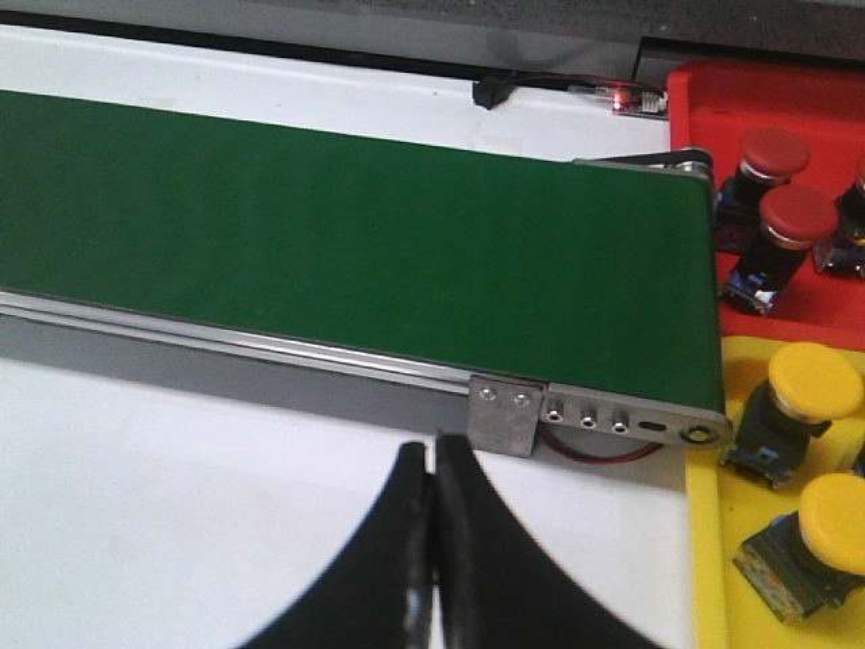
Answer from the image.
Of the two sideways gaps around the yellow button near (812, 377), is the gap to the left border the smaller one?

No.

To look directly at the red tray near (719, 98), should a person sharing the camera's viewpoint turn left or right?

Right.

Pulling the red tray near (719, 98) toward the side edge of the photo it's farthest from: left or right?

Left.

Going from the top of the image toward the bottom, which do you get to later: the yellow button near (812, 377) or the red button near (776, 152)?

The yellow button.

